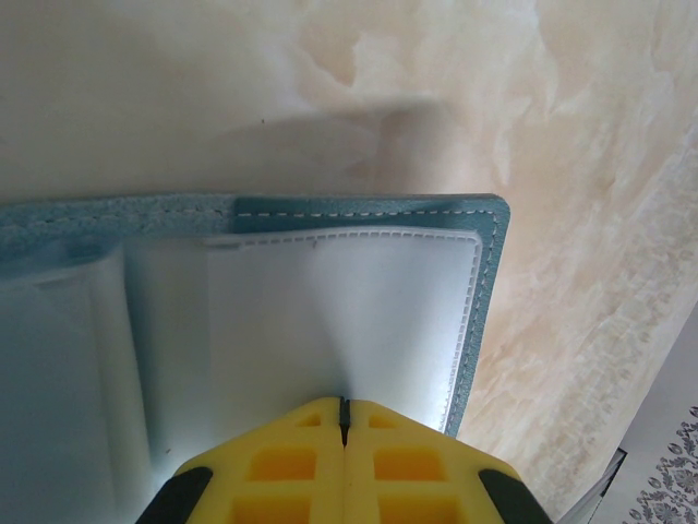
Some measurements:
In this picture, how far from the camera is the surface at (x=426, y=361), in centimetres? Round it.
12 centimetres
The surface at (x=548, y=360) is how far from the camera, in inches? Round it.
9 inches
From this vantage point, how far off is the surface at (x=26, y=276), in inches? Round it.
2 inches
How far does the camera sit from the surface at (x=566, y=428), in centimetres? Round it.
31 centimetres
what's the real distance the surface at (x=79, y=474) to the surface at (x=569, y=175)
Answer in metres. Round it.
0.17 metres
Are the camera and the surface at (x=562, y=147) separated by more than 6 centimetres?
yes
